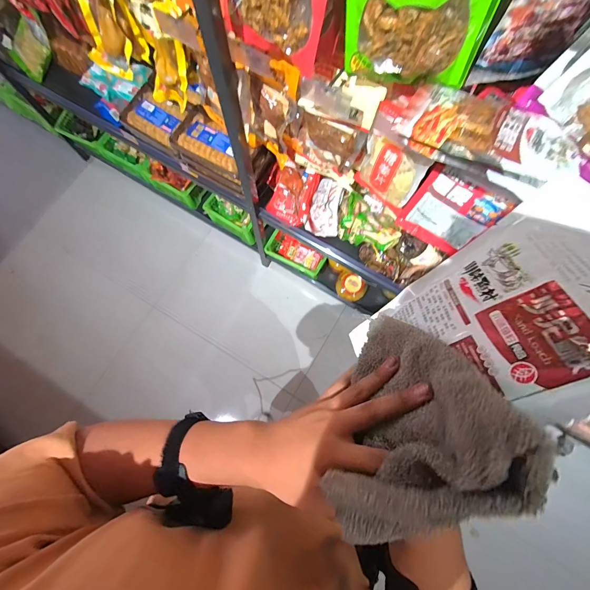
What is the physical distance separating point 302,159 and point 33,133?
1727mm

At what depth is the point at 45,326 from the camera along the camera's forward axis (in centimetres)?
218.8

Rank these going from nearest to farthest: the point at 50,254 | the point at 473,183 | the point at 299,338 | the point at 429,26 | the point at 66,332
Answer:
the point at 429,26 < the point at 473,183 < the point at 299,338 < the point at 50,254 < the point at 66,332

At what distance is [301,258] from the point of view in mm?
1339

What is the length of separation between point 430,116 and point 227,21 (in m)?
0.397

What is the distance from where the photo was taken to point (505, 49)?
48.0 centimetres

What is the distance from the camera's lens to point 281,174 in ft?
3.367

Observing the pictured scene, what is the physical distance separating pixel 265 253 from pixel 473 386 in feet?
4.022

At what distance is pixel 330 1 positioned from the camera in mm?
464

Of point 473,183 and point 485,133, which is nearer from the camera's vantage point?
point 485,133

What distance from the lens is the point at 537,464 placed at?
15.2 centimetres

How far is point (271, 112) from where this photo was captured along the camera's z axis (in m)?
0.698

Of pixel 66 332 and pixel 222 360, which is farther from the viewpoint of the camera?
pixel 66 332

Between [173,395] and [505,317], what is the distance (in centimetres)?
156.1

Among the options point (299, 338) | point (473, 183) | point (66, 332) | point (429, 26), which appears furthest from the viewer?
point (66, 332)

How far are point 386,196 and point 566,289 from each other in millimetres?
574

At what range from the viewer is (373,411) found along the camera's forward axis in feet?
0.825

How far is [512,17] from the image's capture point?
437 mm

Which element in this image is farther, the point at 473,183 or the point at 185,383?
the point at 185,383

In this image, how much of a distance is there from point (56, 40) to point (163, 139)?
21.22 inches

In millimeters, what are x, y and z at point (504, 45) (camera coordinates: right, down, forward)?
(324, -385, 474)

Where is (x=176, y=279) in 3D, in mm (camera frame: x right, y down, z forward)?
(-613, -77, 1583)

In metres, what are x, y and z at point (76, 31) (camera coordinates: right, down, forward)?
(-0.644, -0.776, 0.903)
